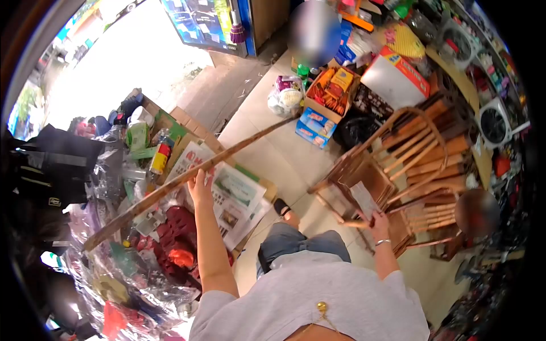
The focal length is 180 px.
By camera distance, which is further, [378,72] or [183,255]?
[378,72]

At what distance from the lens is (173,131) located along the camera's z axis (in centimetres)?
67.2

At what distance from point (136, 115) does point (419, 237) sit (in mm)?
2276

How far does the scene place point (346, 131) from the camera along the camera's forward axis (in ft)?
3.822

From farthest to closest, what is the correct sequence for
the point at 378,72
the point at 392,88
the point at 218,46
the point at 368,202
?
the point at 218,46
the point at 392,88
the point at 378,72
the point at 368,202

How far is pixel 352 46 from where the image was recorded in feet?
2.654

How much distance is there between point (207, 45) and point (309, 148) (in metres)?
1.667

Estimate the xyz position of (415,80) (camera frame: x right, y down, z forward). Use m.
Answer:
(0.899, -0.557, 0.659)

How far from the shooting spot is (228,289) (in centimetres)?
32.6

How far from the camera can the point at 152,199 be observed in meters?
0.352

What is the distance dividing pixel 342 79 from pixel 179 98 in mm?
2025

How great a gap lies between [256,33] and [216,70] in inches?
32.43

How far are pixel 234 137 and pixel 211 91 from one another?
618 mm

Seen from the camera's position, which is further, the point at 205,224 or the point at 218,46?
the point at 218,46

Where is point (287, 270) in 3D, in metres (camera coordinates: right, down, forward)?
(0.035, 0.176, 0.278)

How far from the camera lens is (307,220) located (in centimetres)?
125.1

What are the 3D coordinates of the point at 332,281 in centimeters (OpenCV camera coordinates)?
(10.6, 18.1, 23.3)

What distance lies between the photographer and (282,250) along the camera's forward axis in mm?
538

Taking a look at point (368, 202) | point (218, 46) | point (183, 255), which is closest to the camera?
point (183, 255)

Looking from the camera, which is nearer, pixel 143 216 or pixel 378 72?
pixel 143 216

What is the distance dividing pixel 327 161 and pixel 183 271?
4.201 feet

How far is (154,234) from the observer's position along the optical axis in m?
0.532

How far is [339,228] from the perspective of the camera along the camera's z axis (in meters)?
1.248
